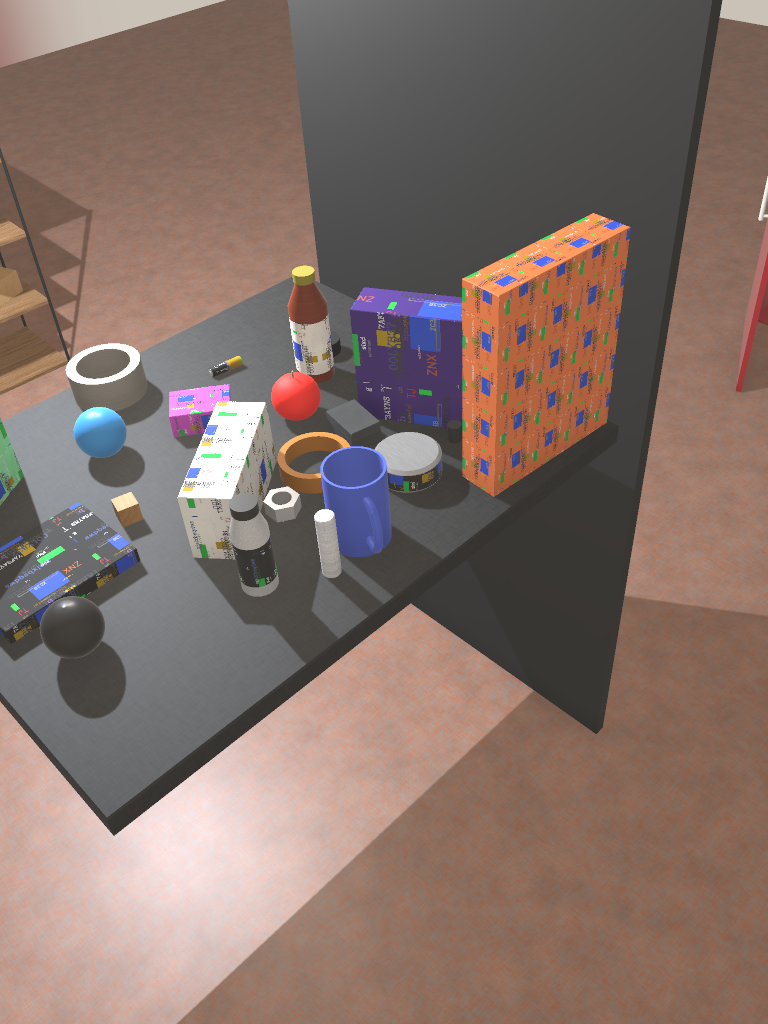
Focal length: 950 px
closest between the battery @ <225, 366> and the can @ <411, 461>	The can
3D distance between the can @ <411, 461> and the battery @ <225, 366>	38 centimeters
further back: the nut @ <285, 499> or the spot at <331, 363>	The spot at <331, 363>
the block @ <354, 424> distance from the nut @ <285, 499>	14 centimeters
